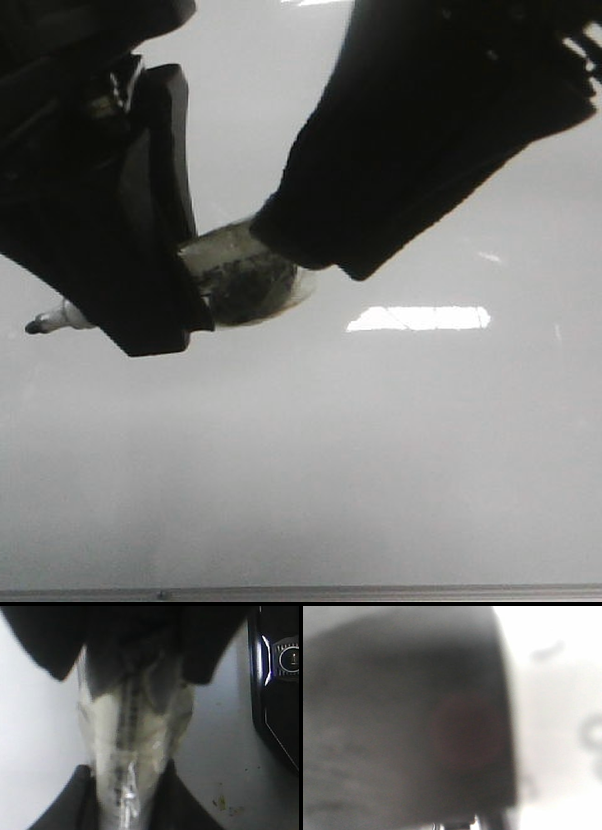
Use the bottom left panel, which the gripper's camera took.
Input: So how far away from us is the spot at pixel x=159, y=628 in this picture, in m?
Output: Looks like 0.07 metres.
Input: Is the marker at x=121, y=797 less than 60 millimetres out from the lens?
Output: no
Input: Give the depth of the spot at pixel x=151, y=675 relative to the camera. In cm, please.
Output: Approximately 8 centimetres.
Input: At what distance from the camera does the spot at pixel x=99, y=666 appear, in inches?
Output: 3 inches, roughly.
